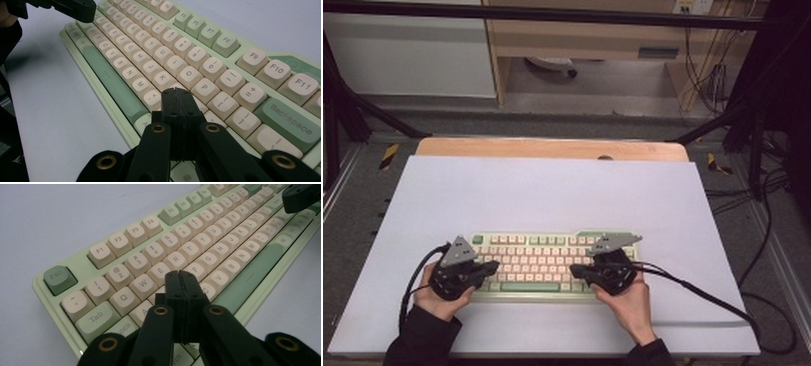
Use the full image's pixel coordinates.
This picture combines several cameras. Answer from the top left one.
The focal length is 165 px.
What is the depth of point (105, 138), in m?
0.162
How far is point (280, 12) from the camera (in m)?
0.204
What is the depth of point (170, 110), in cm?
7.7
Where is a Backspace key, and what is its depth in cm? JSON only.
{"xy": [289, 118], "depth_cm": 10.7}
